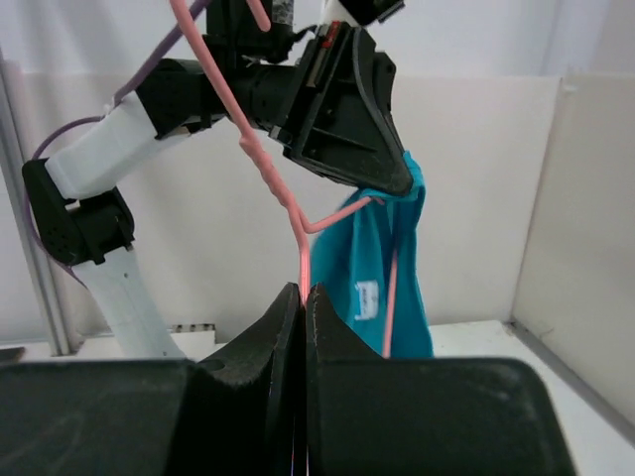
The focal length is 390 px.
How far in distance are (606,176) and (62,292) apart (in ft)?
3.48

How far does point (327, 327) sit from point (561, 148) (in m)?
0.90

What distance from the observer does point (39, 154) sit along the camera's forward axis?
571 mm

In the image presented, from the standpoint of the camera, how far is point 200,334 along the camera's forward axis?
863 millimetres

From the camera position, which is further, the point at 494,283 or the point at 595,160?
the point at 494,283

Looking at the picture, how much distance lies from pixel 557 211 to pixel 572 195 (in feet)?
0.17

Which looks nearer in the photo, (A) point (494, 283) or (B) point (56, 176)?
(B) point (56, 176)

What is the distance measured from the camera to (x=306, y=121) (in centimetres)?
26.6

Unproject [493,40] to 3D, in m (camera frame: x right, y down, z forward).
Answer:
(0.339, -0.391, 0.756)

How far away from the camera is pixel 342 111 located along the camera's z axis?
0.855 feet

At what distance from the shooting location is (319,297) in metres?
0.12

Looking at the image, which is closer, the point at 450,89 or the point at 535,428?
the point at 535,428

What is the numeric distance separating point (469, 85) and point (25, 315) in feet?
3.38

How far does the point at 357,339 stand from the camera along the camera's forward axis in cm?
9.2

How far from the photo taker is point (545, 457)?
0.03 metres

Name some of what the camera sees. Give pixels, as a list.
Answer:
- shirt (383, 269)

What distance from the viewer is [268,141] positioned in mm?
756

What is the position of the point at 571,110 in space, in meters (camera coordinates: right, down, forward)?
(0.507, -0.262, 0.777)
